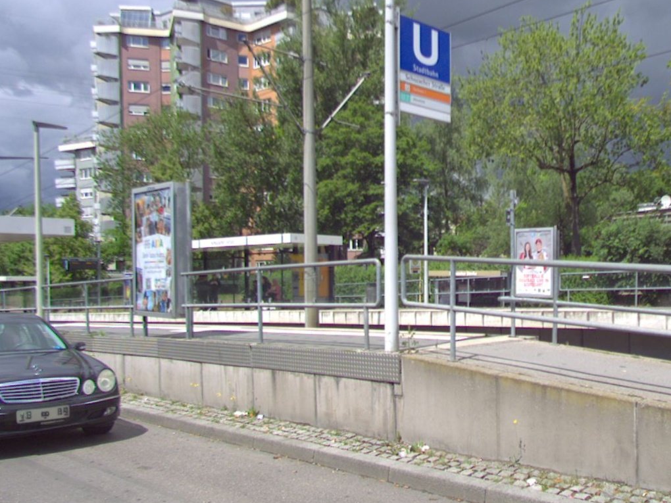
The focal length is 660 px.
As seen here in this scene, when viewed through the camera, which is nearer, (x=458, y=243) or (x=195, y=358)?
(x=195, y=358)

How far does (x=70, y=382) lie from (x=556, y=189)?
36.1 metres

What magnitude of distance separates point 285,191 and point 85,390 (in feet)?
138

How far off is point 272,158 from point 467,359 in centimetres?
4517

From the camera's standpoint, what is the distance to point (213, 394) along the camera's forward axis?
27.8ft

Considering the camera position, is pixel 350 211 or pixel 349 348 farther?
pixel 350 211

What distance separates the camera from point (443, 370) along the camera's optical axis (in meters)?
5.52

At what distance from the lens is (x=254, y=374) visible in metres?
7.78

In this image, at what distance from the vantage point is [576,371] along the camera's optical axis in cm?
516

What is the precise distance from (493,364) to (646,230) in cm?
2202

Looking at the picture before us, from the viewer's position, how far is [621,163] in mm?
32433

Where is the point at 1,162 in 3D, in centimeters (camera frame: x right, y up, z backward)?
(-1823, 472, -4047)

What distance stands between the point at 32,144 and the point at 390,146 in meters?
10.0

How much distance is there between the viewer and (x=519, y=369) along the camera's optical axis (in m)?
5.19

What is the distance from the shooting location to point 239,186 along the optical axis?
50.4m

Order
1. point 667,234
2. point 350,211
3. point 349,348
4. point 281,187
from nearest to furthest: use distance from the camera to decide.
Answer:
point 349,348
point 667,234
point 350,211
point 281,187

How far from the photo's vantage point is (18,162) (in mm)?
41047

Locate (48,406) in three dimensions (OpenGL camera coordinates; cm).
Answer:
(-304, -163, -760)

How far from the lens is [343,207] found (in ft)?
165

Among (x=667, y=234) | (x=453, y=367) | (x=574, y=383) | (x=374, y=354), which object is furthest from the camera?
(x=667, y=234)

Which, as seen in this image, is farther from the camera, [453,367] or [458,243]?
[458,243]

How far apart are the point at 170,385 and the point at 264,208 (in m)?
43.8

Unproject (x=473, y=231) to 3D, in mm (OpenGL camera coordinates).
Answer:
(12407, 1732, -57588)
